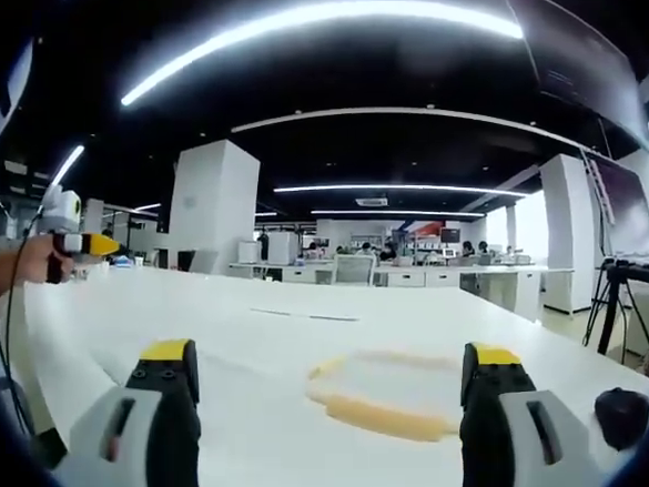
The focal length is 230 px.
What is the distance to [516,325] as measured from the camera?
370 millimetres

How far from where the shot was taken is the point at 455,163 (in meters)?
3.670

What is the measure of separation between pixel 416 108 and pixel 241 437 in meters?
3.075

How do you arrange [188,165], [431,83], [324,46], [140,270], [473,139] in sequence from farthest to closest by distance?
[188,165]
[473,139]
[431,83]
[324,46]
[140,270]

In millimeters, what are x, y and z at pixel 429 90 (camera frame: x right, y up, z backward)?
(1174, 1724, -2021)

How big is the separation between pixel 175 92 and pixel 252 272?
255.7 cm

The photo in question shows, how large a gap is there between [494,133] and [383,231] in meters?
3.196

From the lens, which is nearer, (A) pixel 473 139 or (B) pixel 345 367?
(B) pixel 345 367

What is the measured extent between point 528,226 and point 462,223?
1863 millimetres

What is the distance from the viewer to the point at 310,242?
538.6 cm

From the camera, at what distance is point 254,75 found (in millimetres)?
1946

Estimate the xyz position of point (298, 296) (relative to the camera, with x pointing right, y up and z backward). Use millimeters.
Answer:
(-93, -194, -838)

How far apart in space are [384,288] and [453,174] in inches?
163.80

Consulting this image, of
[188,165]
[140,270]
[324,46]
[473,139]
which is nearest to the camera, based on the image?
[140,270]

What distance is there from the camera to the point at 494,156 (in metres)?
3.129

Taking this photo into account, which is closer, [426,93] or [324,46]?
[324,46]

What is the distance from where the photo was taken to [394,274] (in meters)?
2.356

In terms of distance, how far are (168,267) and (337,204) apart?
3859 mm

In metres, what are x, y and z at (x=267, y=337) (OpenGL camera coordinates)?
(-0.106, -0.176, -0.404)

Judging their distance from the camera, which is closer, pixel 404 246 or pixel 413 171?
pixel 413 171

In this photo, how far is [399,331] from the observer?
1.470 ft

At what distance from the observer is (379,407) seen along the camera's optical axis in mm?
176

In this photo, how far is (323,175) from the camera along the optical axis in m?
4.758
